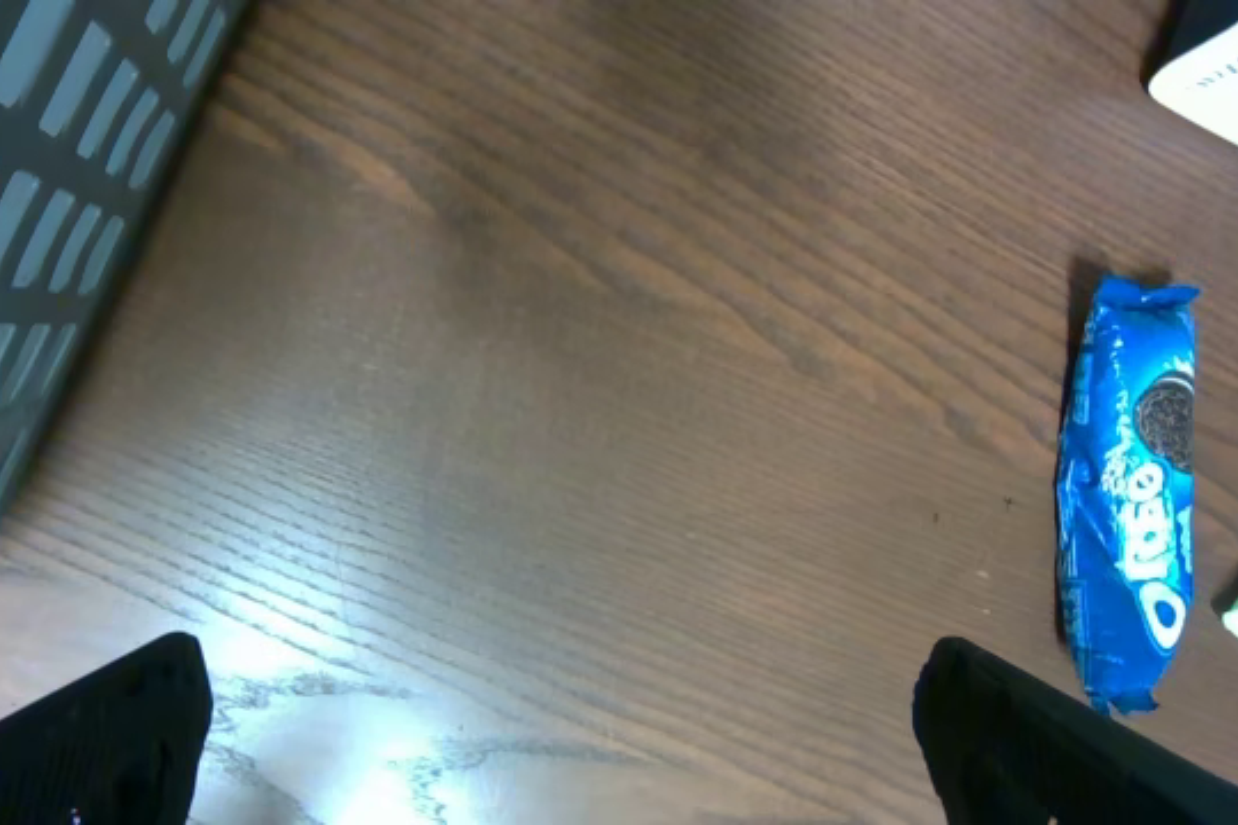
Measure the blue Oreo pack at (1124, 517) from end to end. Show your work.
True span ≈ 20.1 cm
Edge pixels: (1123, 711), (1127, 283)
Span in the image = √((1127 - 1123)² + (711 - 283)²) = 428 px
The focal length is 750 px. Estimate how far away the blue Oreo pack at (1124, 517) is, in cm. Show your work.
Distance from the camera = focal length × true span / span in the image = 750 × 20.1 / 428 = 35.2 cm
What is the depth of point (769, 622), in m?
0.328
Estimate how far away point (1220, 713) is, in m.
0.380
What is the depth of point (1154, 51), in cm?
34.8
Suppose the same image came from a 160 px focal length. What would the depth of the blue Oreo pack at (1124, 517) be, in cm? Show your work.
Distance from the camera = focal length × true span / span in the image = 160 × 20.1 / 428 = 7.5 cm
